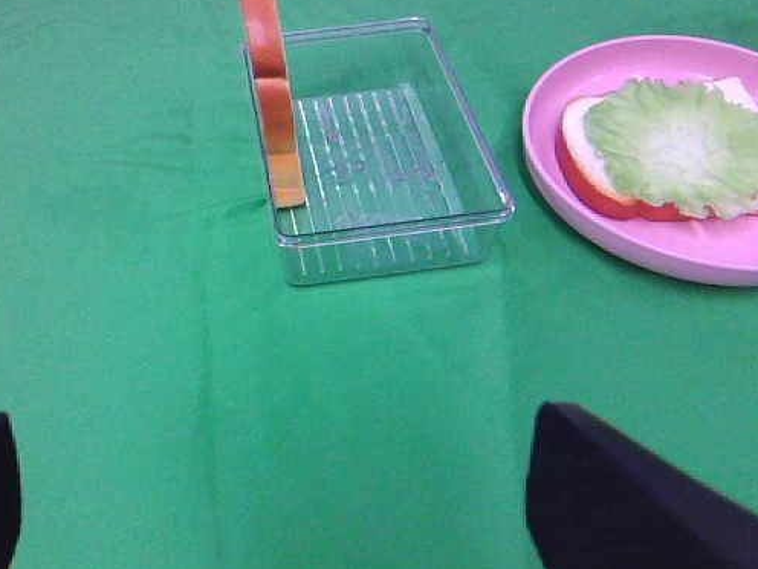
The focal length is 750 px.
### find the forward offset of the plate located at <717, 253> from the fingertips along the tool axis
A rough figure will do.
12 in

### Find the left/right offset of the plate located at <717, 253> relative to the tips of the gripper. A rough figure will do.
Right: 10 in

